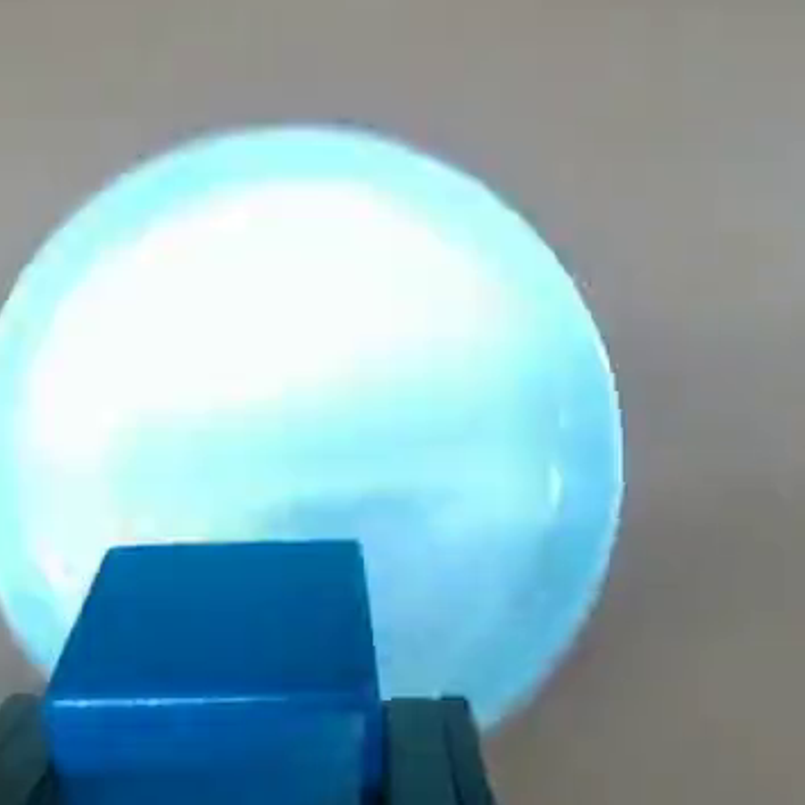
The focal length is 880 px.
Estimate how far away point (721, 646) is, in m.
0.279
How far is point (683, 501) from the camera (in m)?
0.275
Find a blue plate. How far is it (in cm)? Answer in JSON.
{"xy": [294, 333], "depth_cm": 26.4}
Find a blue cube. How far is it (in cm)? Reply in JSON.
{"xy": [214, 712], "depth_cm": 12.0}
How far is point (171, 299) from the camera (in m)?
0.261
